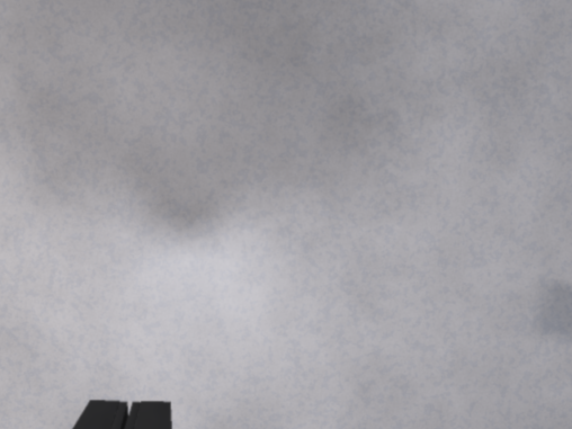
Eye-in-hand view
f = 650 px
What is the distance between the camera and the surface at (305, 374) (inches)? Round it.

11 inches

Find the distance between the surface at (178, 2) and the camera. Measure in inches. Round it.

10 inches

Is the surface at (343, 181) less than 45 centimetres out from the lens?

yes

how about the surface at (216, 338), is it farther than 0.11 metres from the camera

yes

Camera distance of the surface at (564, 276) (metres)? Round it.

0.29 metres

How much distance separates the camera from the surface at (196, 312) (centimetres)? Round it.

27 centimetres

